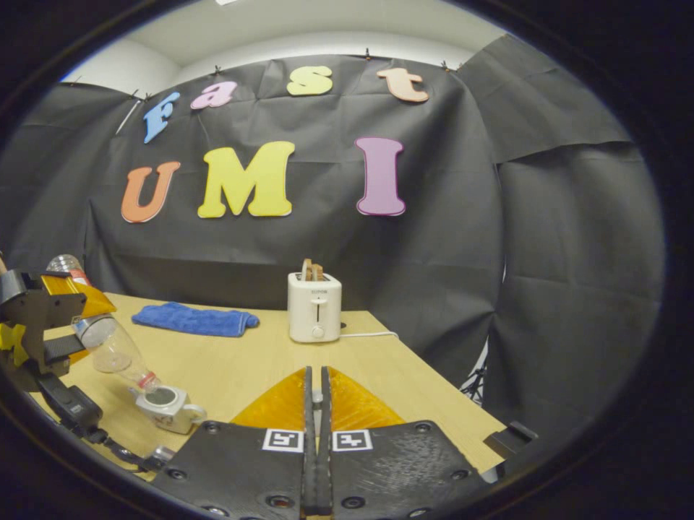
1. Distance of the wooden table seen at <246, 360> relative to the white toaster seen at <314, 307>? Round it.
20 centimeters
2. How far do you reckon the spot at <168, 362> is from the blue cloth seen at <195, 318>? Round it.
24 centimeters
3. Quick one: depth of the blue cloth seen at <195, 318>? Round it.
53 centimeters
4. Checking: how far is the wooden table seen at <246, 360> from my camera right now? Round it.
40 centimeters
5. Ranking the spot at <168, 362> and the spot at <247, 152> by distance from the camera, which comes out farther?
the spot at <247, 152>
